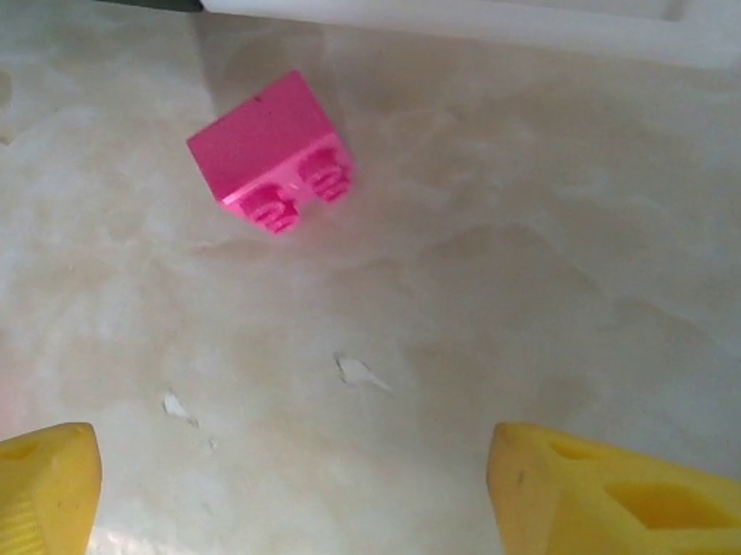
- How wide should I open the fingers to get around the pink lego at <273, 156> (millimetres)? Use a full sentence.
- The estimated width of the pink lego at <273, 156> is 31 mm.
